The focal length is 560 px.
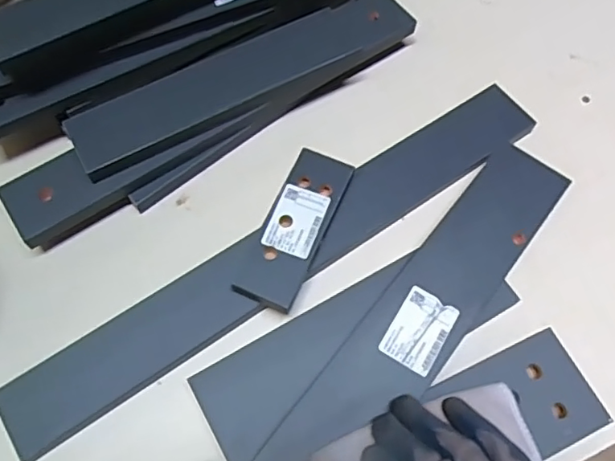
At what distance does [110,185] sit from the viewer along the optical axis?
19.14 inches

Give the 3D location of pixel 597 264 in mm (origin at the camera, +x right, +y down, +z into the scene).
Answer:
(256, 30, 498)

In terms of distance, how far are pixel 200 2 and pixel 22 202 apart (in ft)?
0.791

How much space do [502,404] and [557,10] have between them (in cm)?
46.2

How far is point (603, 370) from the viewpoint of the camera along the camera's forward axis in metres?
0.460

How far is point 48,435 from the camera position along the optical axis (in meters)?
0.415

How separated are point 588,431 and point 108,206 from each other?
16.91 inches

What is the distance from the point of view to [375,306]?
0.442m

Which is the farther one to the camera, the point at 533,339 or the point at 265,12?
the point at 265,12

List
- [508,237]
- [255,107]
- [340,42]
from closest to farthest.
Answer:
[508,237] → [255,107] → [340,42]

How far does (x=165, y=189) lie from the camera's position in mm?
509

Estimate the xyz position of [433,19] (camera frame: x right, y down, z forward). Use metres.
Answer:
(0.146, -0.245, 0.649)

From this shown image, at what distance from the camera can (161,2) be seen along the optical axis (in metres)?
0.505

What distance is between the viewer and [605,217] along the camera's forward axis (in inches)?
20.27

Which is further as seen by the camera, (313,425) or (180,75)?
(180,75)

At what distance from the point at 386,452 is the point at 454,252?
0.172 meters

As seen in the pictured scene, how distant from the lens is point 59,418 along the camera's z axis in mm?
422

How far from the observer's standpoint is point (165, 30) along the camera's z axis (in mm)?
525

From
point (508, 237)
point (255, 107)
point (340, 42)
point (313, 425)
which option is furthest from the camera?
point (340, 42)

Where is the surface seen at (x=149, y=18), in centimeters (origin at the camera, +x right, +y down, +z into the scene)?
(-14.7, -19.6, 51.3)

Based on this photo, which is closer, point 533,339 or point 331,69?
point 533,339

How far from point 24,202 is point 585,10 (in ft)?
2.009

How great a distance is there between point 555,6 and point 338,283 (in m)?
0.428
